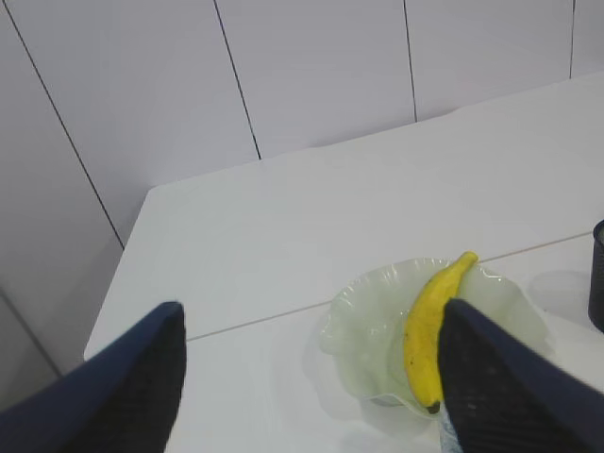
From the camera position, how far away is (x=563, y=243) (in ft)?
2.03

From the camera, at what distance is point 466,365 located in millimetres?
101

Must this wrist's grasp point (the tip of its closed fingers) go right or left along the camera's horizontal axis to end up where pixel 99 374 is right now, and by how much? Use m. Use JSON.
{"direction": "left", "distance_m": 0.039}

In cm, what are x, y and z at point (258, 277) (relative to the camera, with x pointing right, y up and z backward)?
(-6.7, -10.1, -69.9)

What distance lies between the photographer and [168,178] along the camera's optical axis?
1.10 m

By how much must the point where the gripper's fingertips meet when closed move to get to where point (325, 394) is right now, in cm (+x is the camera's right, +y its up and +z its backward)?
(2.1, -16.1, -37.1)

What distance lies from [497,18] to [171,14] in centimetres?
69.9

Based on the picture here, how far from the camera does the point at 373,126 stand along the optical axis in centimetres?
111.4

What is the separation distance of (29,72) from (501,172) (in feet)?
3.07

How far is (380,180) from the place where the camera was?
0.89m

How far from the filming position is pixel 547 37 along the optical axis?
1069 millimetres

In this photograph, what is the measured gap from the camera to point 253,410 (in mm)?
493

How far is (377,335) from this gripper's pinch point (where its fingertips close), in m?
0.44

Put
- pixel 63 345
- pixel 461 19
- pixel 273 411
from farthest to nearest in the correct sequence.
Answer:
1. pixel 63 345
2. pixel 461 19
3. pixel 273 411

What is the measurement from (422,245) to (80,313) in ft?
3.18

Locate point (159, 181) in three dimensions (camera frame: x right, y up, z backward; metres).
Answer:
(-0.339, 0.070, -1.105)

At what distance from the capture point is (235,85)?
3.341 ft

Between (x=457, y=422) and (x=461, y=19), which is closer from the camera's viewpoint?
(x=457, y=422)

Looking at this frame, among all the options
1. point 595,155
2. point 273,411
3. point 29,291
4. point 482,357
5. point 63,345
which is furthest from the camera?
point 63,345

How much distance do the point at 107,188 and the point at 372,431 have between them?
873mm

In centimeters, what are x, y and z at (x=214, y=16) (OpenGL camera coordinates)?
(-17.8, 39.4, -94.5)

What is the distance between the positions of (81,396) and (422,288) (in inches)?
19.53

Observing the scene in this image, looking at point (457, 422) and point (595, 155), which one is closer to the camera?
point (457, 422)

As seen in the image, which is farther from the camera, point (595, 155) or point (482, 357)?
point (595, 155)

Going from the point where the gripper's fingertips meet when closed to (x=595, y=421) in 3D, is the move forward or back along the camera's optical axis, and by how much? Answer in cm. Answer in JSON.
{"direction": "back", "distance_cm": 5.3}

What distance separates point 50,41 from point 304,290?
0.73 meters

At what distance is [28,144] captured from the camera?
1017 mm
